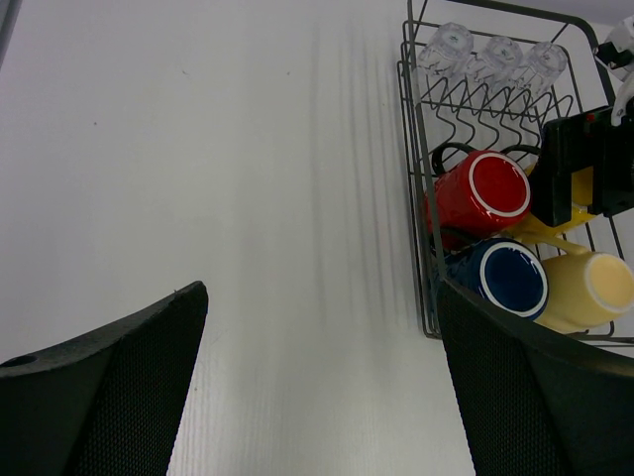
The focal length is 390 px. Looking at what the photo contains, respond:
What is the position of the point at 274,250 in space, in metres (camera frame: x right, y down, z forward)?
(-0.052, 0.012, 0.427)

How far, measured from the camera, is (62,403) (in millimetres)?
68

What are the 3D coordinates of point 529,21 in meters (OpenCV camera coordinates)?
(0.345, -0.364, 0.640)

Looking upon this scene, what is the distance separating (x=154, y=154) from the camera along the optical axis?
17.08 inches

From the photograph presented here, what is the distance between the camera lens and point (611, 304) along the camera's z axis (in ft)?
1.126

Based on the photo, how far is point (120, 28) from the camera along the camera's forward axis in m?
0.476

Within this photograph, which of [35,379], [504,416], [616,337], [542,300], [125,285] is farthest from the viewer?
[616,337]

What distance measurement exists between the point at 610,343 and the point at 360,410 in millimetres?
329

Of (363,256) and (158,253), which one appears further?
(363,256)

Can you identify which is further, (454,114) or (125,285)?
(454,114)

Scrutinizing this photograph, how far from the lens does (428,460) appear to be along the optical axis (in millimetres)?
391

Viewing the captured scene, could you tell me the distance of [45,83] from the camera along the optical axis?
434mm

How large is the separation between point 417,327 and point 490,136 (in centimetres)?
29.4

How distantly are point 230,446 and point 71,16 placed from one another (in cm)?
52.5

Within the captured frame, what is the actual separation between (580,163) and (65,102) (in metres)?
0.534

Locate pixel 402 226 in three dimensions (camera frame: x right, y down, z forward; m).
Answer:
(0.096, -0.016, 0.468)

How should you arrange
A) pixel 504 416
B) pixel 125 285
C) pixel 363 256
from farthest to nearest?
pixel 363 256 > pixel 125 285 > pixel 504 416

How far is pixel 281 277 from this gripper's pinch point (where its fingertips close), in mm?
275

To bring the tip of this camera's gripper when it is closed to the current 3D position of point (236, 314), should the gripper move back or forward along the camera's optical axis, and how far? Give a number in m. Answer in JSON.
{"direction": "forward", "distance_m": 0.248}

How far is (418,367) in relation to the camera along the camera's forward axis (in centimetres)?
41.8

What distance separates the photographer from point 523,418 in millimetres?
84

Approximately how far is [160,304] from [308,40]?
50.7 cm

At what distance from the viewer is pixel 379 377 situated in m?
0.407

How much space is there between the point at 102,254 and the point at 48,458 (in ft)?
1.205

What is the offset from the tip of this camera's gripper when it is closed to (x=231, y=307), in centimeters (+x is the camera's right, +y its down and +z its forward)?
(-9.2, 5.1, 25.0)

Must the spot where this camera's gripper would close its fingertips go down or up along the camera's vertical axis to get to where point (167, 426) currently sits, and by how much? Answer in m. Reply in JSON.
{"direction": "down", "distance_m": 0.036}

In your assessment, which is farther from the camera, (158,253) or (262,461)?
(158,253)
